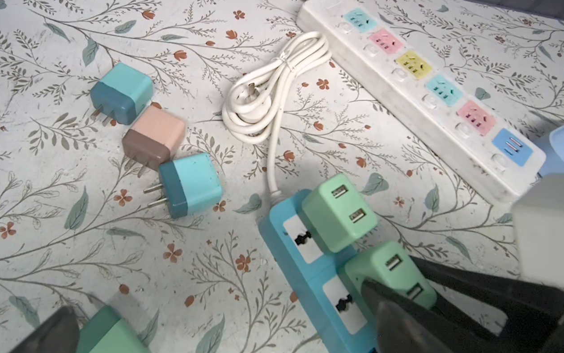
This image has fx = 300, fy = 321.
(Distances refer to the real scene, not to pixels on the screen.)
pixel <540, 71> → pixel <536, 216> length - 0.500 m.
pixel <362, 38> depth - 0.378 m.
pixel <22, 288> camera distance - 0.193 m.
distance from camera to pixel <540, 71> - 0.501 m.
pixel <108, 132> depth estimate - 0.260 m.
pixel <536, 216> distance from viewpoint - 0.118 m.
